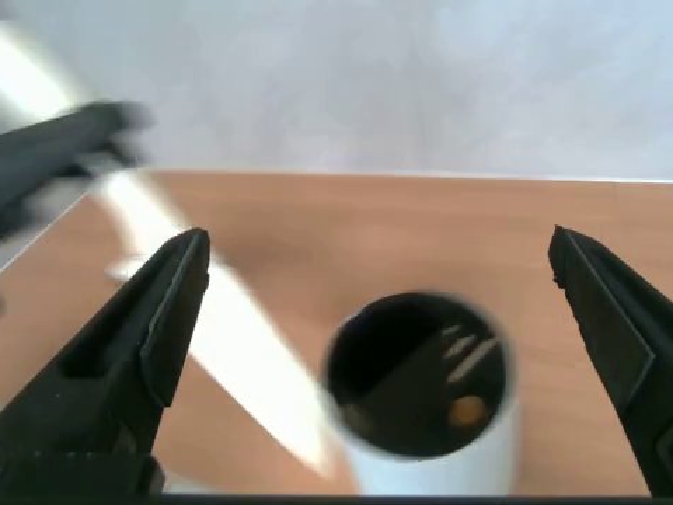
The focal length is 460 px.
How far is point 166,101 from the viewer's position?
950 millimetres

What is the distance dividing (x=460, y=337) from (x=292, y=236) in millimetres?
539

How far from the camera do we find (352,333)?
381 millimetres

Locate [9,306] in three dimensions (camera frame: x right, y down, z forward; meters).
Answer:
(-0.670, 0.111, 0.945)

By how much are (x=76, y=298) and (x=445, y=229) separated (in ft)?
2.359

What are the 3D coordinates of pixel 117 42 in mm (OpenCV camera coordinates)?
(-424, -405, 887)

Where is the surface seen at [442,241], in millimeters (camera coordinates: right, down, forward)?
(174, -17, 749)

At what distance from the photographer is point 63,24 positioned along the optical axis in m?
0.909

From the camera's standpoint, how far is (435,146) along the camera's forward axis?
78.3 centimetres

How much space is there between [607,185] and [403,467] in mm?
612

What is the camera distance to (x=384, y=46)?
0.688 metres

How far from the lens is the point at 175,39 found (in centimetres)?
82.9

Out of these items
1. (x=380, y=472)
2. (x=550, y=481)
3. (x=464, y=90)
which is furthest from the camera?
(x=464, y=90)

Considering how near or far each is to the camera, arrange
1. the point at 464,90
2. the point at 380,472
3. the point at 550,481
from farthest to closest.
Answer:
1. the point at 464,90
2. the point at 550,481
3. the point at 380,472

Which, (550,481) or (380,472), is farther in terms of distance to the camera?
(550,481)

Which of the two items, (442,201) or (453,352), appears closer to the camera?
(453,352)

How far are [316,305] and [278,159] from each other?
369 mm

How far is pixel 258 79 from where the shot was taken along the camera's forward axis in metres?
0.820

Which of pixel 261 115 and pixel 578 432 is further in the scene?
pixel 261 115

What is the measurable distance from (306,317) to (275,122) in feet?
1.304

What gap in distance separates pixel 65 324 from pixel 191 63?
53.7cm

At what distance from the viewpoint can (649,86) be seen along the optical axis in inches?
23.11

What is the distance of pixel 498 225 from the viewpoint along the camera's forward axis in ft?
2.448
